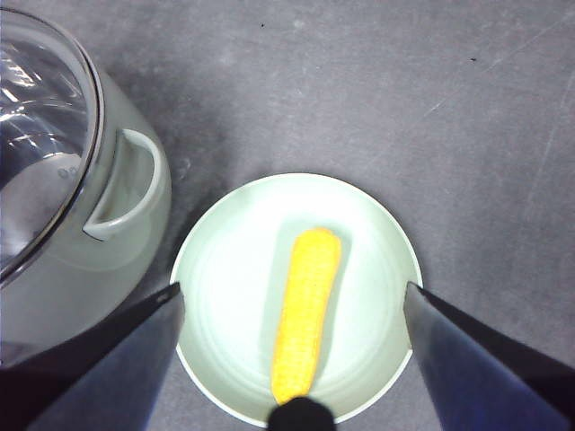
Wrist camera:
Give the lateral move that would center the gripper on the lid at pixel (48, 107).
Left: 21.6 cm
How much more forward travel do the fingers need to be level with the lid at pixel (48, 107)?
25.4 cm
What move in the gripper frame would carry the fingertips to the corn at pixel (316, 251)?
Right: 1.8 cm / down: 6.9 cm / forward: 16.7 cm
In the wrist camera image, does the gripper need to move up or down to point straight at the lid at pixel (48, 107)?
Up
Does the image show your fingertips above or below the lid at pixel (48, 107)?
Below
